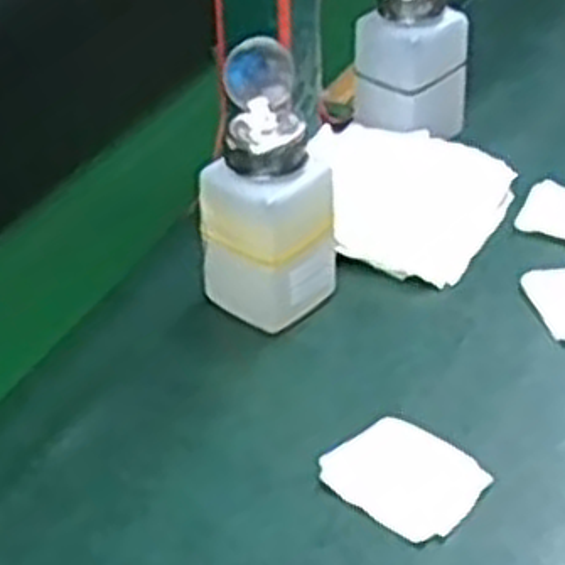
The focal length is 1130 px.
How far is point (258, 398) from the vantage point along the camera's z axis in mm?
531

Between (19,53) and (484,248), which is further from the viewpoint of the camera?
(19,53)

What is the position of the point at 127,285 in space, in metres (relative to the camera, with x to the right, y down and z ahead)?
(-0.083, 0.002, 0.606)

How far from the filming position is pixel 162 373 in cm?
54.3

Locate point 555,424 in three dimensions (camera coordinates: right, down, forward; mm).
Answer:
(123, 64, 514)

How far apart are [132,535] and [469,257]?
0.839 ft

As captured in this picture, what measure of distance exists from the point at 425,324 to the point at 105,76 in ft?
1.802

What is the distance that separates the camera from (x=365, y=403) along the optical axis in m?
0.526

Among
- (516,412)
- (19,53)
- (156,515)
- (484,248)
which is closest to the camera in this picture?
(156,515)

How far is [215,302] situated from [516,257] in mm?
164

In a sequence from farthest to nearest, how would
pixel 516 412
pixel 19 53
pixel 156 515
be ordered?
pixel 19 53, pixel 516 412, pixel 156 515

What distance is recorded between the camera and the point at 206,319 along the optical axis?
580mm

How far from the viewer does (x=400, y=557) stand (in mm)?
454

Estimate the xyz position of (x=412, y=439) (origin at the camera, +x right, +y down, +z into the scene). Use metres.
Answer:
(0.057, 0.069, 0.498)

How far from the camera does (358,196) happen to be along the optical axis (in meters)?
0.641

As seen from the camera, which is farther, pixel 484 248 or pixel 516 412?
pixel 484 248

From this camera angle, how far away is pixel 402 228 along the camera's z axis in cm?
62.4

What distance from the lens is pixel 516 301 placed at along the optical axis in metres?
0.586

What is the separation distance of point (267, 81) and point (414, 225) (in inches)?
5.51

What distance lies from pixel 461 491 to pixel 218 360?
140 millimetres

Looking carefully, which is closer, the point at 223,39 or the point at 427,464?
the point at 427,464

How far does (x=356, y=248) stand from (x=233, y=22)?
13.7 centimetres

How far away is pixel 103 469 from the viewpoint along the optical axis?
0.491 metres
